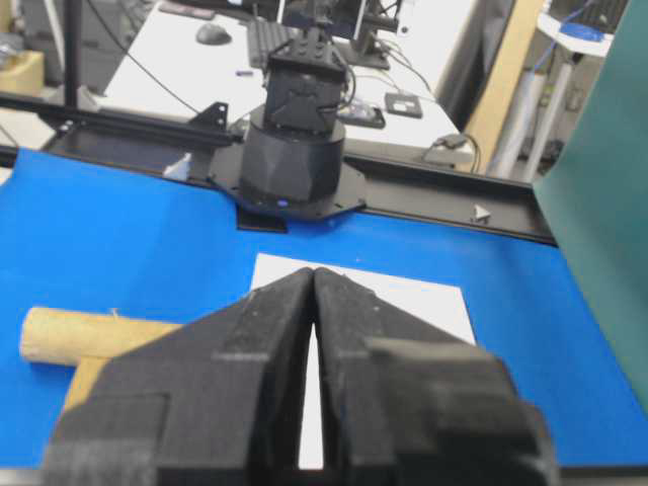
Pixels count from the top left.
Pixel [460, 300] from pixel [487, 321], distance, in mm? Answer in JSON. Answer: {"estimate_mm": 38}
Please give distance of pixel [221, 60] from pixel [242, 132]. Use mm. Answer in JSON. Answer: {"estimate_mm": 434}
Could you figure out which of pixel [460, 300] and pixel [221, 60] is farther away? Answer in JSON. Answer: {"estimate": "pixel [221, 60]"}
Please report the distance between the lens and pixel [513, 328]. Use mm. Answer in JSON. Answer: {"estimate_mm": 656}
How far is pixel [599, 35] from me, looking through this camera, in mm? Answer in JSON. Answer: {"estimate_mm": 1940}
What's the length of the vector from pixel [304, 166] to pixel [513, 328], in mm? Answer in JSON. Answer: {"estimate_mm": 278}
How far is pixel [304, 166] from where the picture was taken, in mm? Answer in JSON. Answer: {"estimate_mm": 719}
